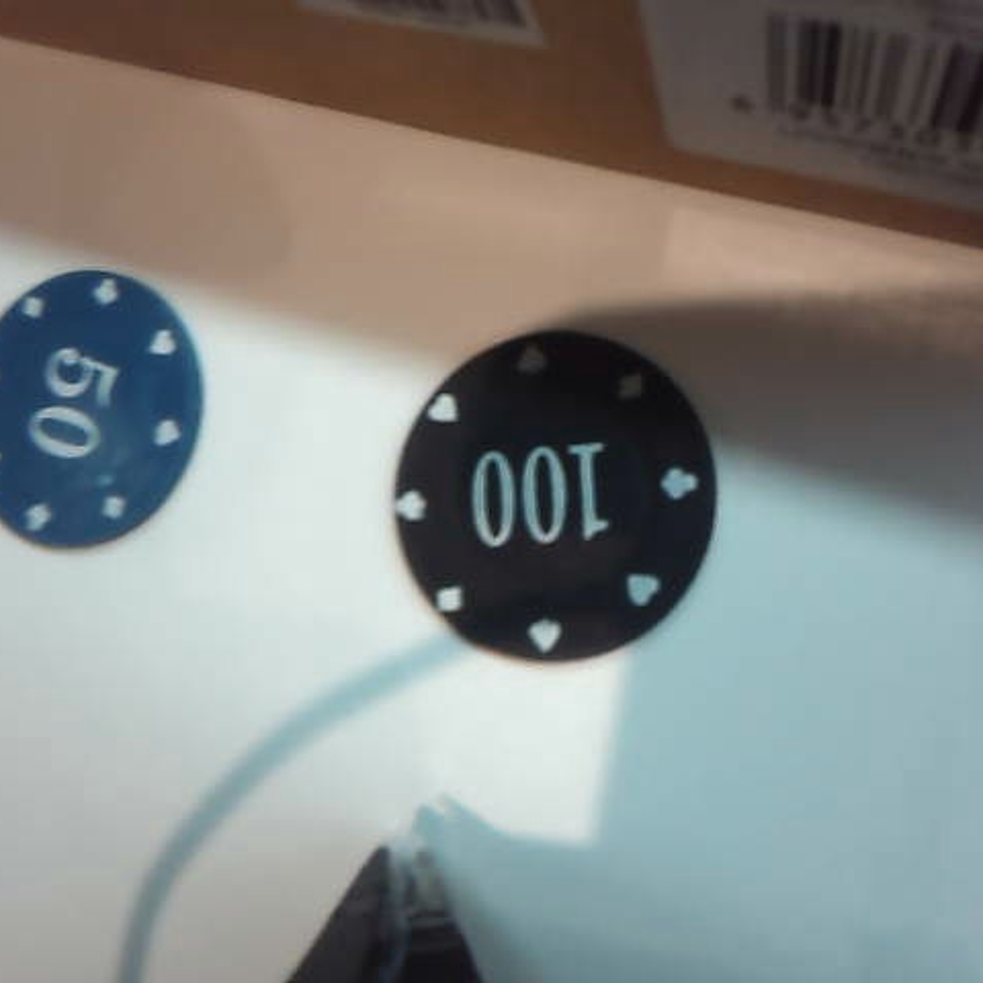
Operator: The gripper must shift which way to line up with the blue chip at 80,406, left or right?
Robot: left
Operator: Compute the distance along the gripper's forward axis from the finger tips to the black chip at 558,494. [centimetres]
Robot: 3 centimetres
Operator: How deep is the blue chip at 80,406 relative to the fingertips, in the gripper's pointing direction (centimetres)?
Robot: 5 centimetres
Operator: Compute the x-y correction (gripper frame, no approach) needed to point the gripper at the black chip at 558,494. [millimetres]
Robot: 16 millimetres to the right and 24 millimetres up
